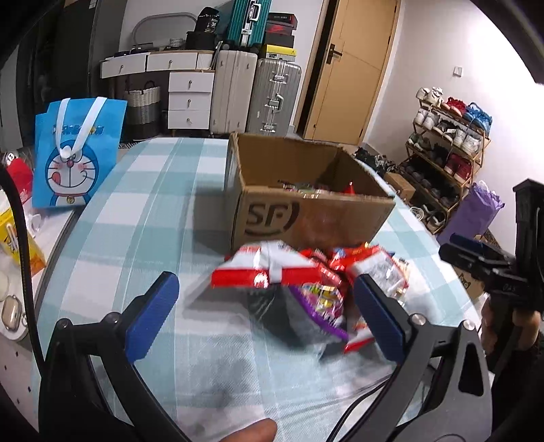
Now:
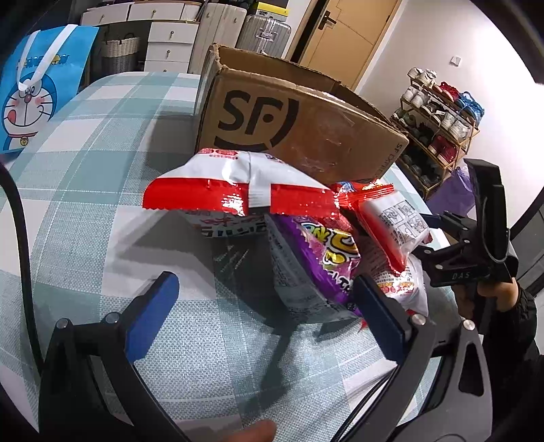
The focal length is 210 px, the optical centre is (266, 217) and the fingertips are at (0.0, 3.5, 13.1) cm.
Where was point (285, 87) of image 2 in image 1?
[287, 196]
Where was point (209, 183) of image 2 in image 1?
[247, 271]
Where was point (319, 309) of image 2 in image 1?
[318, 335]
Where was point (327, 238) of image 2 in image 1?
[319, 293]
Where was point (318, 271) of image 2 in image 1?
[312, 313]
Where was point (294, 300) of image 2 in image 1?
[302, 330]
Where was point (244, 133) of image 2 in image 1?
[264, 225]
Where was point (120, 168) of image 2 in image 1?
[173, 242]
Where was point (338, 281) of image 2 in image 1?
[325, 318]
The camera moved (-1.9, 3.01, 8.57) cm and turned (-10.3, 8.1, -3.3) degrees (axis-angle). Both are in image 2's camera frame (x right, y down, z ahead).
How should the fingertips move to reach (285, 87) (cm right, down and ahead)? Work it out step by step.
In image 1: (287, 196)
Lens distortion: too large to triangulate
Depth by eye ≈ 14.6 cm
Right of the camera ≈ 1.5 cm
Down from the camera ≈ -10.5 cm
From the fingertips = (right, down, depth) − fingertips = (1.5, -10.5, 14.6) − (0.0, 3.5, 13.1) = (1.5, -14.0, 1.5) cm
If I closed now, would that point be between the fingertips? no
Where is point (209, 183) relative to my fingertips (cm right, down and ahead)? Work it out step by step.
In image 1: (247, 271)
Lens distortion: too large to triangulate
Depth by eye ≈ 11.4 cm
Right of the camera = (x − centre x) × depth / focal length = (209 − 266) × 11.4 / 210 = -3.1 cm
Down from the camera = (y − centre y) × depth / focal length = (183 − 217) × 11.4 / 210 = -1.8 cm
From the fingertips = (right, down, depth) − fingertips = (-3.1, -1.8, 11.4) − (0.0, 3.5, 13.1) = (-3.1, -5.3, -1.7) cm
If I closed now, would that point be between the fingertips? no
